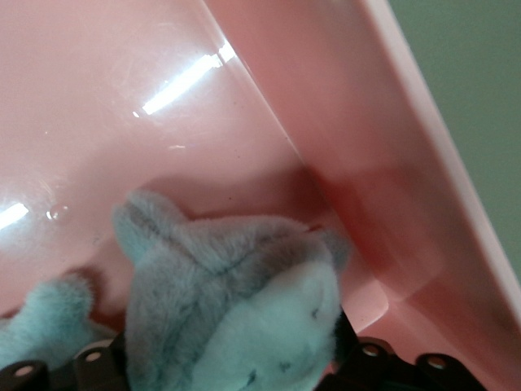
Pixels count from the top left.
(1) Which sideways direction, as seen in the image, moves the gripper away from the pink bin at [290, 107]?
Solution: left
(2) If the pink bin at [290, 107] marks the destination, how far should the plush at [234, 309] travel left/right, up/down and forward/back as the camera sees it? No need to be exact.
Solution: 0.02 m to the right, 0.08 m up and 0.01 m forward
